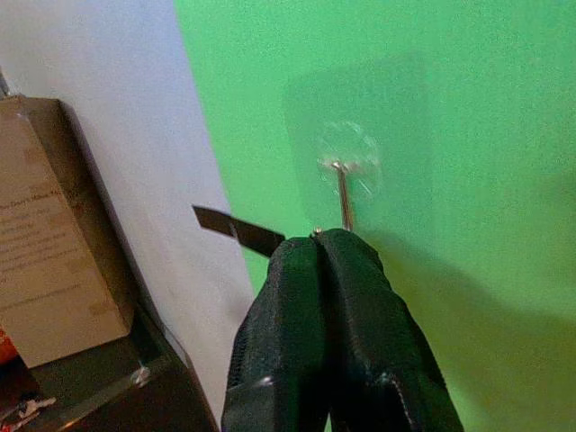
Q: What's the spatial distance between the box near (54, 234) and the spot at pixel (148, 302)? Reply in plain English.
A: Just about 19.2 cm.
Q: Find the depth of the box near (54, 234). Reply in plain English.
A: Roughly 54.2 cm from the viewpoint.
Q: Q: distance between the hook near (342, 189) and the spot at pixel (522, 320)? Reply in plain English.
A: Best guess: 5.9 cm.
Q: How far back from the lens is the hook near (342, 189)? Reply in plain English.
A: 11.7 cm or so.
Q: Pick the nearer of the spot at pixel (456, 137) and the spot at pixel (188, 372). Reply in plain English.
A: Going with the spot at pixel (456, 137).
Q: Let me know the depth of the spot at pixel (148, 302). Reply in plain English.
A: Maybe 64.4 cm.
